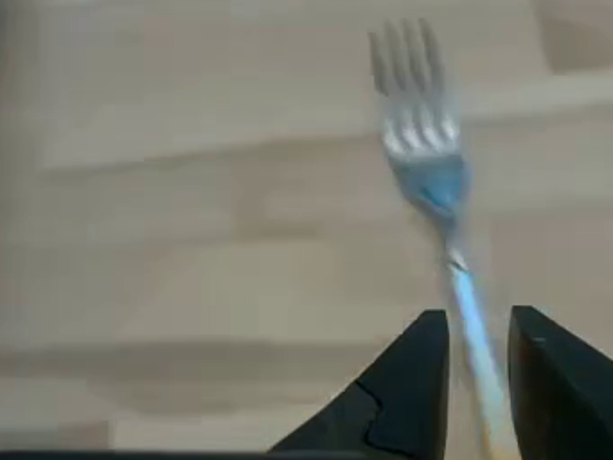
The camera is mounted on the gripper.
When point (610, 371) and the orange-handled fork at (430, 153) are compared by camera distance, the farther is the orange-handled fork at (430, 153).
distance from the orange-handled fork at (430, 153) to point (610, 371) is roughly 11 cm
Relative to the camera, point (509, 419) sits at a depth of 14 cm.
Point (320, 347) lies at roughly 16 cm from the camera.
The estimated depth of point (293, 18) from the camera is 20 cm.
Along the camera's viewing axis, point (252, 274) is 17 cm out.
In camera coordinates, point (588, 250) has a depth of 15 cm.
